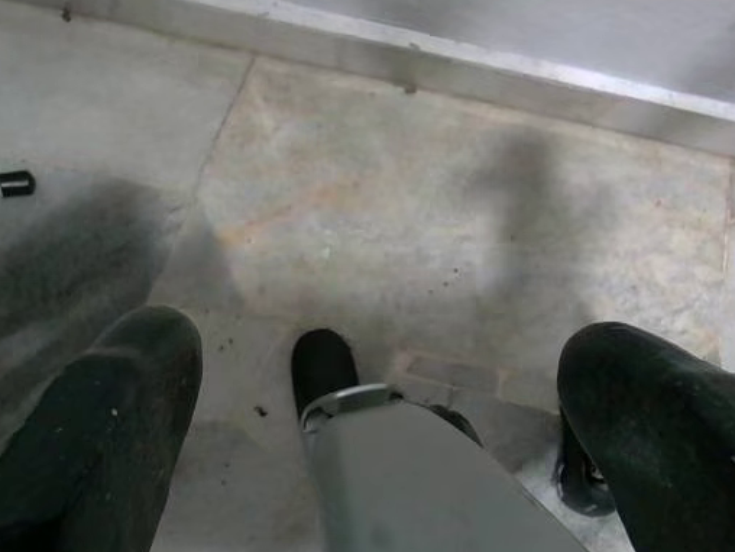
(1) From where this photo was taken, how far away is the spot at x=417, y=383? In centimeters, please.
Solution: Looking through the camera, the spot at x=417, y=383 is about 65.9cm away.
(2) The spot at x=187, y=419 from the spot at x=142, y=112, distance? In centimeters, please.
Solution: Measured point to point, the spot at x=187, y=419 and the spot at x=142, y=112 are 63.9cm apart.
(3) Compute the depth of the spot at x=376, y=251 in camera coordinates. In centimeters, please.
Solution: The spot at x=376, y=251 is at a depth of 66.4cm.
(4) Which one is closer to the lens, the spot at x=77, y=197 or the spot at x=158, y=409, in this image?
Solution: Between the spot at x=77, y=197 and the spot at x=158, y=409, the lens is nearest to the spot at x=158, y=409.
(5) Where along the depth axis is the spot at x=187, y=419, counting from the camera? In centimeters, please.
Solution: From where the picture was taken, the spot at x=187, y=419 is about 9.4cm away.
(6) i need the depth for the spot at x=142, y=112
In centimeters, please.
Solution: From where the picture was taken, the spot at x=142, y=112 is about 65.5cm away.
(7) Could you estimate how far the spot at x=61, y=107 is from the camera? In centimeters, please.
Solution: The depth at the spot at x=61, y=107 is 65.7cm.
